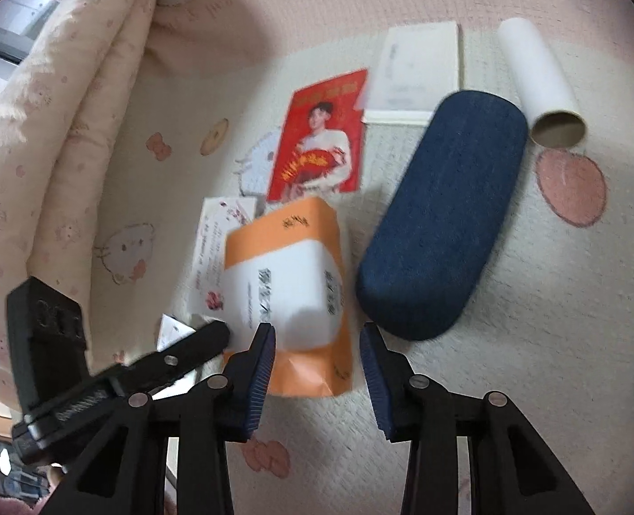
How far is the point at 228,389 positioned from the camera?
0.239 ft

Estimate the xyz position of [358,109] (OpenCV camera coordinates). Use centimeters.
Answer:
(3.5, -12.2, 20.0)

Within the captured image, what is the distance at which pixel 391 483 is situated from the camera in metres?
0.122

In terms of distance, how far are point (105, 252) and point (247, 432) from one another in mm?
459

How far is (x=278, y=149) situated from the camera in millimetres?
249

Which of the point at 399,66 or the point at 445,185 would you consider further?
the point at 399,66

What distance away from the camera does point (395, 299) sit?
0.130 m

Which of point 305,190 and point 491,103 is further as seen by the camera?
point 305,190

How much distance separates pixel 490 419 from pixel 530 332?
8.3cm

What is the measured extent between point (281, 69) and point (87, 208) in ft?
1.048

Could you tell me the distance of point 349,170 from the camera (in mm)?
196

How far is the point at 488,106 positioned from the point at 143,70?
51.1 centimetres

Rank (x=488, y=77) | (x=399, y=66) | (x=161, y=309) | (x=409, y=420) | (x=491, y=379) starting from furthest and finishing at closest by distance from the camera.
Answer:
1. (x=161, y=309)
2. (x=399, y=66)
3. (x=488, y=77)
4. (x=491, y=379)
5. (x=409, y=420)

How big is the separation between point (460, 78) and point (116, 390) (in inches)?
11.37

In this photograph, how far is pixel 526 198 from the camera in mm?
124

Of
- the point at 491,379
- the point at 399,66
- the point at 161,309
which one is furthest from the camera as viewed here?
the point at 161,309

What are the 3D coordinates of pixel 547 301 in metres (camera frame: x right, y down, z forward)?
(0.124, 0.024, 0.106)

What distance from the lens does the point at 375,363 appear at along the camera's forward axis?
0.296ft

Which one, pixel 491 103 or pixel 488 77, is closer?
pixel 491 103

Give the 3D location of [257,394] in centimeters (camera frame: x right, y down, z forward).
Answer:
(-1.9, 4.5, 7.9)

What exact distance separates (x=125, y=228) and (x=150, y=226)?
0.058 m

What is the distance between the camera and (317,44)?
26.5cm

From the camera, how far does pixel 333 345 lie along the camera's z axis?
0.123 m
